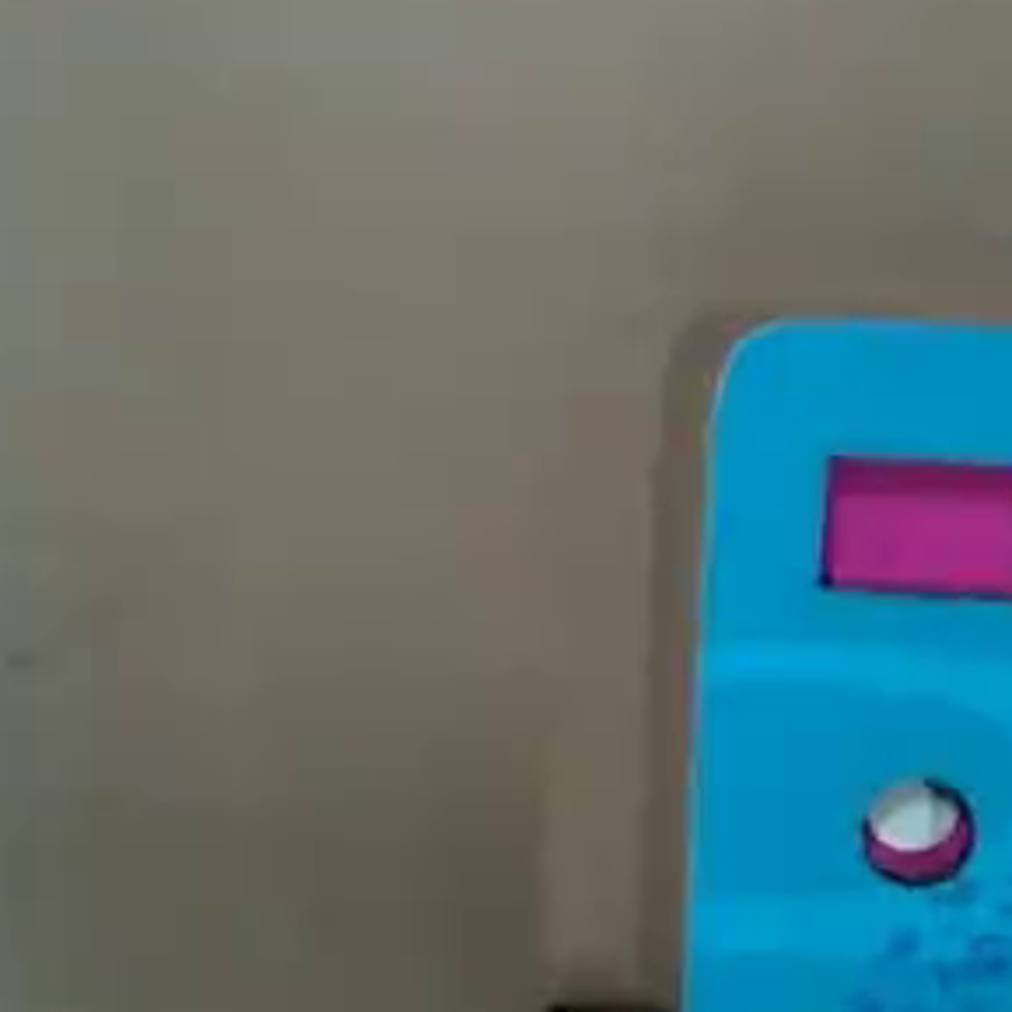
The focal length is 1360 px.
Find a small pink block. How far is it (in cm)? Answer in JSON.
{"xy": [940, 530], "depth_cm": 13.7}
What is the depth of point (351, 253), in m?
0.14
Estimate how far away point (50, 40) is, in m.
0.14
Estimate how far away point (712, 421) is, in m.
0.13
